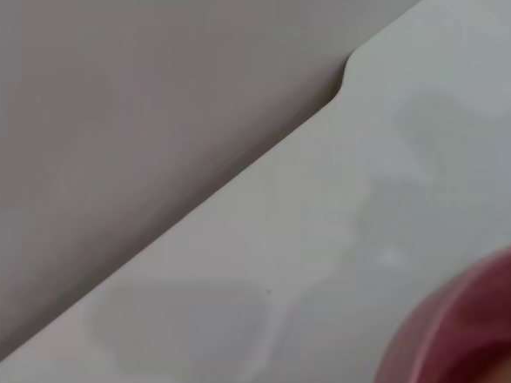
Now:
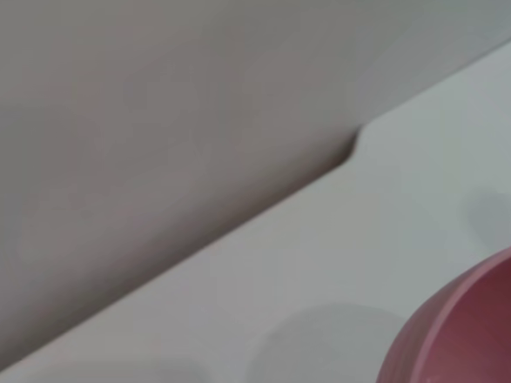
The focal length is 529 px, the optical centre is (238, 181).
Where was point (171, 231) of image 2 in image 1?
[158, 195]
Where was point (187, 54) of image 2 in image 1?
[129, 24]
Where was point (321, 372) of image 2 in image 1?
[313, 323]
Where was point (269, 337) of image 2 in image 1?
[260, 294]
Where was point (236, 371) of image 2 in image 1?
[229, 331]
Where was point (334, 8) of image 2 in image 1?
out of view
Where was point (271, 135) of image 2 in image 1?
[246, 85]
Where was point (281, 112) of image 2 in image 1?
[253, 61]
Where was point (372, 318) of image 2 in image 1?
[362, 264]
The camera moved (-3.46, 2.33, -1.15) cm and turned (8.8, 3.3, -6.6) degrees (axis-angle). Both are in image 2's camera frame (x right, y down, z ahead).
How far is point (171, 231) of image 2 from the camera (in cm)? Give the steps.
Same point in image 1: (158, 195)
Lens distortion: small
Without the rotation = (158, 195) rotated by (-8.8, -3.3, 6.6) degrees = (119, 266)
Parallax in x = 119 − 171 = -52 px
Pixels from centre = 119 − 238 = -119 px
Depth = (focal length × move right − pixels from centre × move ahead) ÷ parallax = (529 × (-3.46) − (-119) × (-1.15)) ÷ (-52) = (-1830.34 − 136.85) ÷ (-52) = -1967.19 ÷ (-52) = 37.8 cm
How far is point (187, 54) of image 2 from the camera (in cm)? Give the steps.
Same point in image 1: (129, 24)
Lens distortion: small
Without the rotation = (129, 24) rotated by (-8.8, -3.3, 6.6) degrees = (115, 95)
Parallax in x = 115 − 187 = -72 px
Pixels from centre = 115 − 238 = -123 px
Depth = (focal length × move right − pixels from centre × move ahead) ÷ parallax = (529 × (-3.46) − (-123) × (-1.15)) ÷ (-72) = (-1830.34 − 141.45) ÷ (-72) = -1971.79 ÷ (-72) = 27.4 cm
